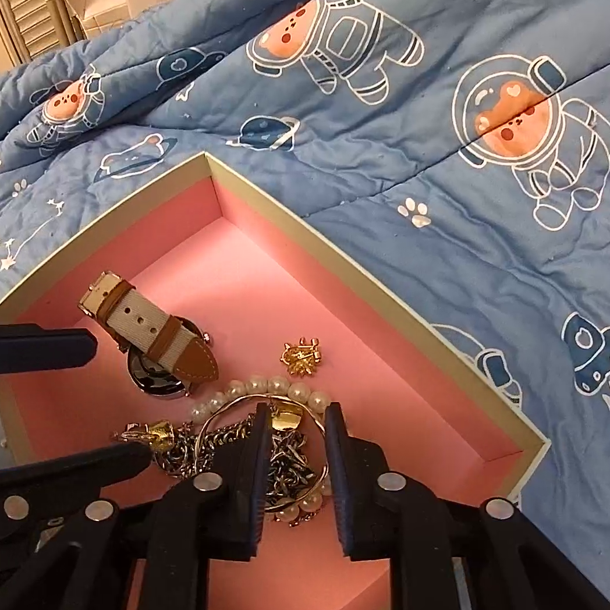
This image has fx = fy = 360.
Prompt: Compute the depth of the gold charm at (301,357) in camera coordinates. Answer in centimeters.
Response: about 15.5 centimeters

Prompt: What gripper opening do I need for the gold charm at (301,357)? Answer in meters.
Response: about 0.018 meters

